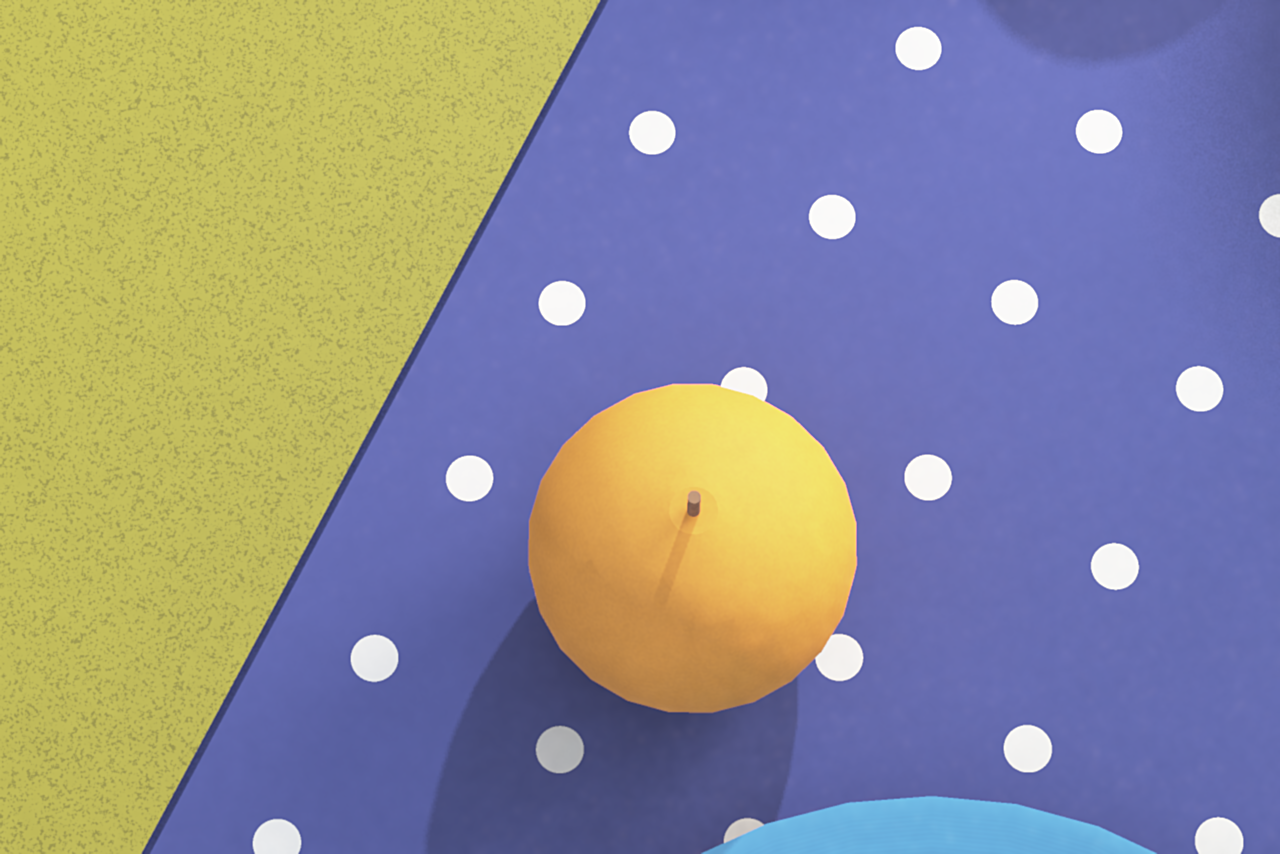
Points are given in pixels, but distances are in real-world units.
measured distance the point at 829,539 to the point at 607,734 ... 7.0 centimetres.
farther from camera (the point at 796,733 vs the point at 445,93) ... The point at 445,93.
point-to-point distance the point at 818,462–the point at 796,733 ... 6.3 centimetres.
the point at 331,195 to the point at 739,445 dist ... 100.4 centimetres.
